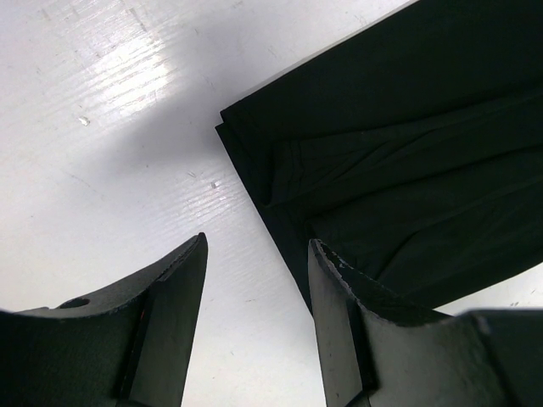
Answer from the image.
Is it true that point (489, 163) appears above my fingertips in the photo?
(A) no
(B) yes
B
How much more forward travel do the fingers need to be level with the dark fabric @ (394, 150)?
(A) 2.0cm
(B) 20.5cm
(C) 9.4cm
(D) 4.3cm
C
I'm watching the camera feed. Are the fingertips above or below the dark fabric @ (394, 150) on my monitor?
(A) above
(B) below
B
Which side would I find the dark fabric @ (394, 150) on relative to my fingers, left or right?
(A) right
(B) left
A
